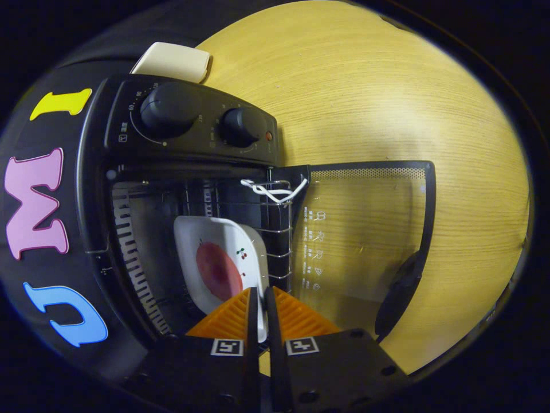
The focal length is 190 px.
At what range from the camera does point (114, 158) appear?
7.0 cm

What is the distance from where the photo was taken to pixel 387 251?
0.464 feet

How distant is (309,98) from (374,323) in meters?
0.279

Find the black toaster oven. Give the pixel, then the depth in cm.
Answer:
[176, 172], 10.8 cm

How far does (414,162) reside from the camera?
118 mm

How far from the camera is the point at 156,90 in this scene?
0.232 feet

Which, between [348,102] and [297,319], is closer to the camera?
[297,319]

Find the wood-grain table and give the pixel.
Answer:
(377, 86)

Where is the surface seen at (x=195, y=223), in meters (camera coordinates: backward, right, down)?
(-0.191, -0.086, 0.021)

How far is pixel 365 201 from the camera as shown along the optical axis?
0.148 m

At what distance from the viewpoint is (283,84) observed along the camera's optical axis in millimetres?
168

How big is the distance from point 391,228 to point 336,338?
11.5 cm

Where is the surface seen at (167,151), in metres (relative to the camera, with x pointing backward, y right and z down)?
(-0.095, -0.064, -0.039)

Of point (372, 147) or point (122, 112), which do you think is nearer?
point (122, 112)

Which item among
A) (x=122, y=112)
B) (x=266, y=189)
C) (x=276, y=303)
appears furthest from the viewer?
(x=266, y=189)

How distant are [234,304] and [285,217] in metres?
0.096

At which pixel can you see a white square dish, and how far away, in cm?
[222, 264], 18.2 cm

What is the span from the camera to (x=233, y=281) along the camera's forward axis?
0.578 feet

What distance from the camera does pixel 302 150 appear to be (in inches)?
6.83

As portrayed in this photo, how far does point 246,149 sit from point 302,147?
0.186 feet
